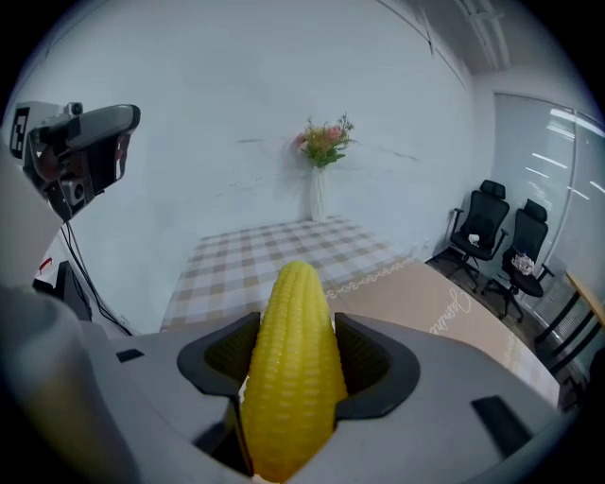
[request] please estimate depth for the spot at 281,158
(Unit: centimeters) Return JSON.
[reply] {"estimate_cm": 45.9}
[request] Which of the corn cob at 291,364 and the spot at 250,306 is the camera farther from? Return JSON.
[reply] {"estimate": "spot at 250,306"}
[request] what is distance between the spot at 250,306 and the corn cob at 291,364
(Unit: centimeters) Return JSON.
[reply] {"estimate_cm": 19.5}
